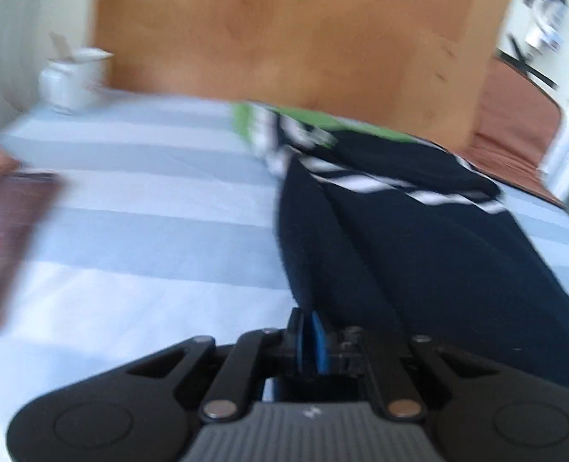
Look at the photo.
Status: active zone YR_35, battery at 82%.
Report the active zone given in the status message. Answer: The active zone is YR_35.
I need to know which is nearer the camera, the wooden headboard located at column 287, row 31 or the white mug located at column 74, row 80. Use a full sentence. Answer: Weighing the wooden headboard located at column 287, row 31 against the white mug located at column 74, row 80 for camera distance, the nearer is the white mug.
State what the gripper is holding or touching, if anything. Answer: The gripper is holding a piece of dark navy fabric.
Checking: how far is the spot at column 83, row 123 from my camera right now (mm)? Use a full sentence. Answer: The spot at column 83, row 123 sits 326 mm from the camera.
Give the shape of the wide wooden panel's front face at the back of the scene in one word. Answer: Rectangular
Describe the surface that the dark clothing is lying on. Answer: It is lying on a bed covered with a light blue and white striped sheet.
